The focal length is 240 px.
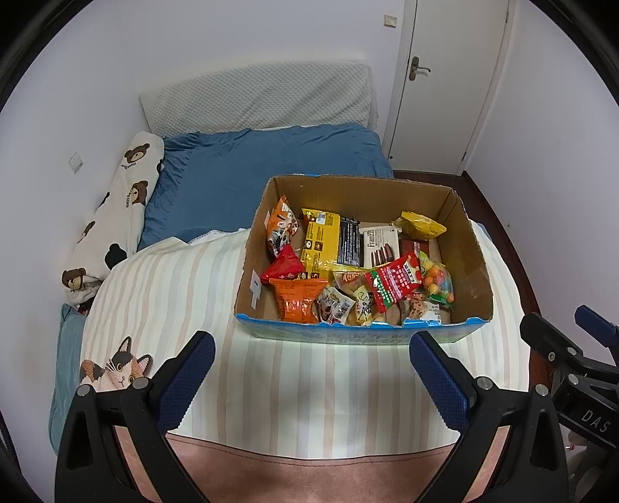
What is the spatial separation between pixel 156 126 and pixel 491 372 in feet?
6.441

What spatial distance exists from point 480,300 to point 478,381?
11.03 inches

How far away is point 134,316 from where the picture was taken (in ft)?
1.090

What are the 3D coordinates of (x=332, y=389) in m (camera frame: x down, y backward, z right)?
(0.177, -0.294, 0.031)

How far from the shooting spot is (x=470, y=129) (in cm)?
138.4

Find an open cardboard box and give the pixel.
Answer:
(470, 248)

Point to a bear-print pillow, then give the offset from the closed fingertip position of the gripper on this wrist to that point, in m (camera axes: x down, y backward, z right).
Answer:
(116, 217), offset (-0.236, -0.664, -0.878)

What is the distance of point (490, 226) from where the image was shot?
57.91 inches

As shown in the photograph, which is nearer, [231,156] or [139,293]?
[139,293]

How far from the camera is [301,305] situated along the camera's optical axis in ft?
1.026

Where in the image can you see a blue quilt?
(267,170)

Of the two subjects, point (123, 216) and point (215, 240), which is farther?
point (123, 216)

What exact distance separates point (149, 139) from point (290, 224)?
1.318m

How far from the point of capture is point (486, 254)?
0.403 metres

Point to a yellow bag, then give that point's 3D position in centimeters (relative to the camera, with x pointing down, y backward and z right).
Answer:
(420,224), at (-6.2, -36.5, 18.7)

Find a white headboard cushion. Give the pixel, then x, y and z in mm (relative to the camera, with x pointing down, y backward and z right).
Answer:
(255, 97), at (-1006, -1165, -330)

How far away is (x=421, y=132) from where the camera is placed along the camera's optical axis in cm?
148.9

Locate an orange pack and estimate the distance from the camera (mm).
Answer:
(296,300), 314 mm

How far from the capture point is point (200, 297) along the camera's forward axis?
35.7cm

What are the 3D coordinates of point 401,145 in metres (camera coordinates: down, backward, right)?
(-0.922, -1.610, 0.727)

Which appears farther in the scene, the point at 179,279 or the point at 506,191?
the point at 506,191

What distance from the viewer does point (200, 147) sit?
1.213 m
